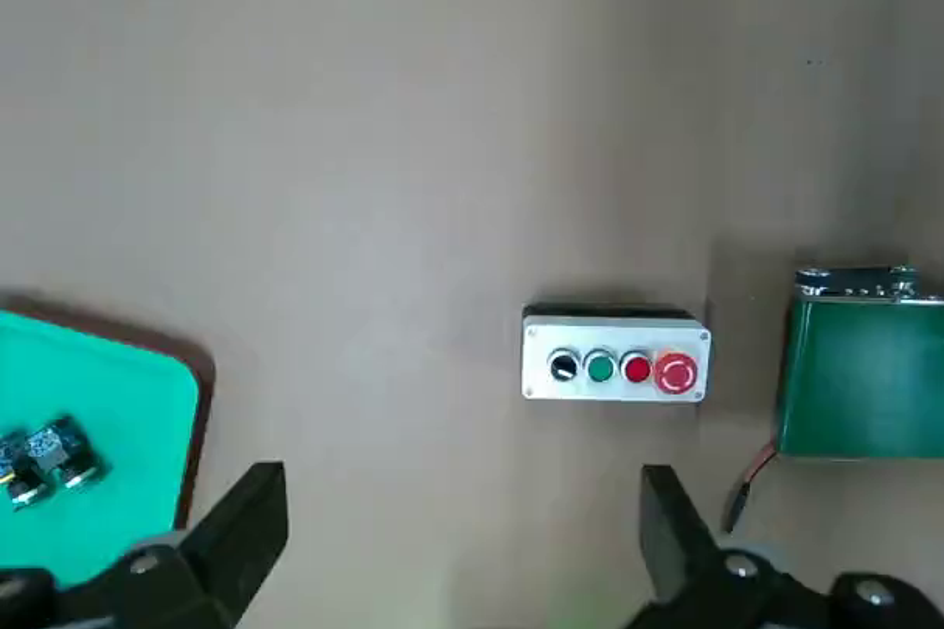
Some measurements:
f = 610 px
the control box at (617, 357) lateral offset from the gripper axis	Right: 109 mm
the control box approach depth from the jaw tips	389 mm
